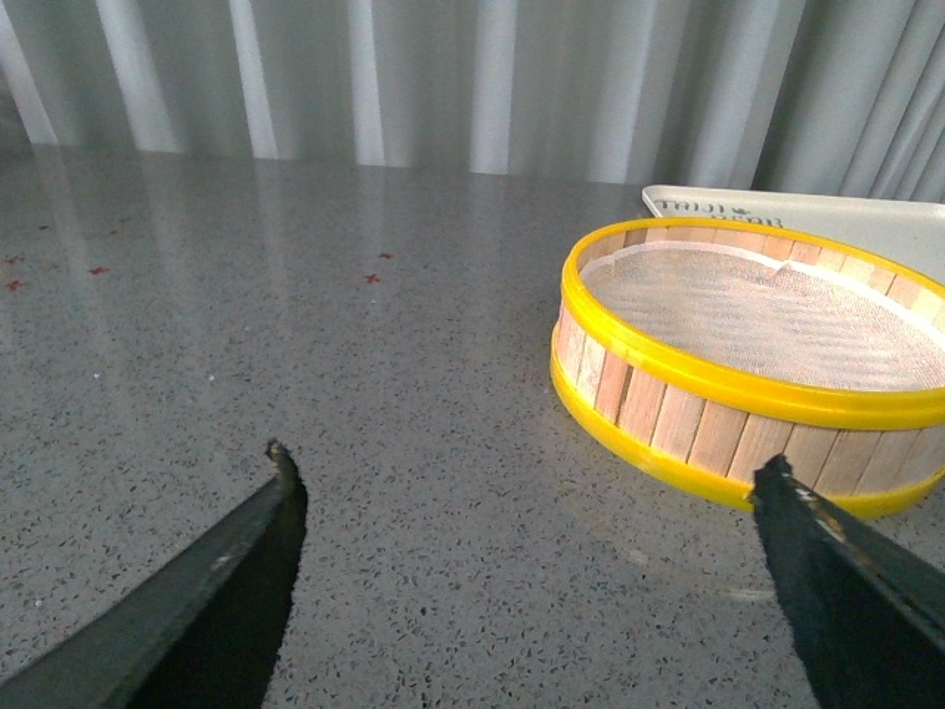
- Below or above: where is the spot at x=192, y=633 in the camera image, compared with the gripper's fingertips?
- below
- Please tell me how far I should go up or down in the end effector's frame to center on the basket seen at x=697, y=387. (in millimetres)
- down 63 mm
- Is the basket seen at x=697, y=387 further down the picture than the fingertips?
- no
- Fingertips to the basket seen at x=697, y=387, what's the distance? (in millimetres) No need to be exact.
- 169 mm
